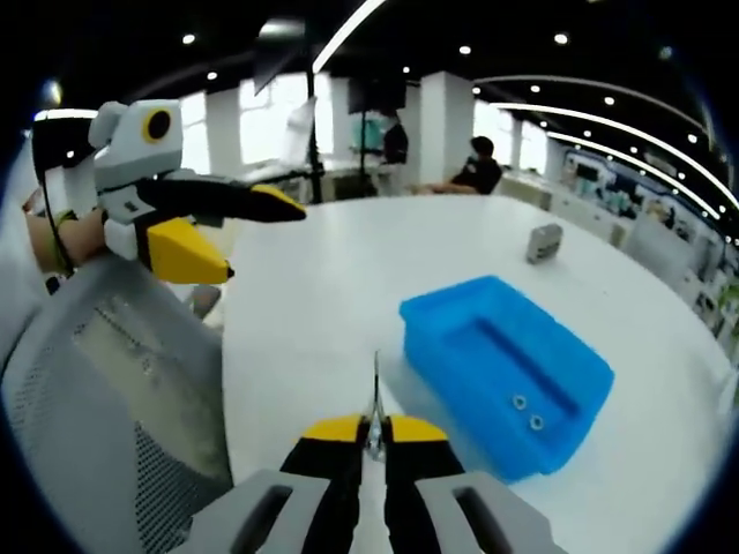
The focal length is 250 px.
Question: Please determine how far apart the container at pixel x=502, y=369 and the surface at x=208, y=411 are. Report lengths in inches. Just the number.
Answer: 10.7

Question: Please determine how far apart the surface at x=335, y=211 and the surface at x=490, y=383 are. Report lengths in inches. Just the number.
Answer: 22.6

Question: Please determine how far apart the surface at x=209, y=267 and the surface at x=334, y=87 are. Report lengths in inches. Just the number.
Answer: 175.7

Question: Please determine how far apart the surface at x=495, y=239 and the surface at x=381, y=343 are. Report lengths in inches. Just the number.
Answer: 15.8

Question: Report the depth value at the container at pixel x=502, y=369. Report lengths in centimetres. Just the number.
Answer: 19.7

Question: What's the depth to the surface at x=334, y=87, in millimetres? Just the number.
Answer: 2902

